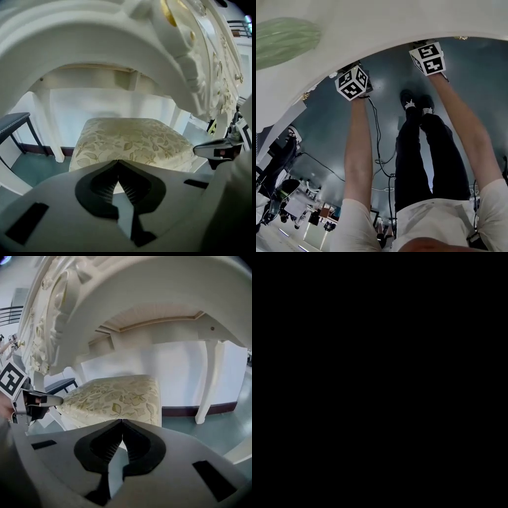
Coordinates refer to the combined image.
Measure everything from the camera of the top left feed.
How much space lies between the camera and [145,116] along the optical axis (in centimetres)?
57.7

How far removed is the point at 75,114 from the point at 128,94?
0.36m

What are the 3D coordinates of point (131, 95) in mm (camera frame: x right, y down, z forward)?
(36, -196, 455)

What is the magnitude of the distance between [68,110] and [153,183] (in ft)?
1.65

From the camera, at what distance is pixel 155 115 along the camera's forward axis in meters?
0.61

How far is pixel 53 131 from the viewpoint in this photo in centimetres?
34.6

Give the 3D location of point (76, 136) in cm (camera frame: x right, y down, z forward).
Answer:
(-35.2, 7.5, 46.0)

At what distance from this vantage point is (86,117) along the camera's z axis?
426 millimetres

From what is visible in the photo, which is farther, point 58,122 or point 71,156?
point 71,156

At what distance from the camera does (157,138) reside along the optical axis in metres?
0.18

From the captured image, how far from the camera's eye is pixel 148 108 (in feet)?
1.79

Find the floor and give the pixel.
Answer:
(31, 170)

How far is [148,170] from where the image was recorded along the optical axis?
80mm

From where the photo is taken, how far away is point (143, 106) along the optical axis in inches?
20.55

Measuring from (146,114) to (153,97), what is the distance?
0.457 ft

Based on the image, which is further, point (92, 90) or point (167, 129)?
point (92, 90)

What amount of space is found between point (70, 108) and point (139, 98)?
1.459 feet

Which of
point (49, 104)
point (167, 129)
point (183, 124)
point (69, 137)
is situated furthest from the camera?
point (183, 124)

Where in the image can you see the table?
(80, 49)

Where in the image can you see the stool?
[129,140]
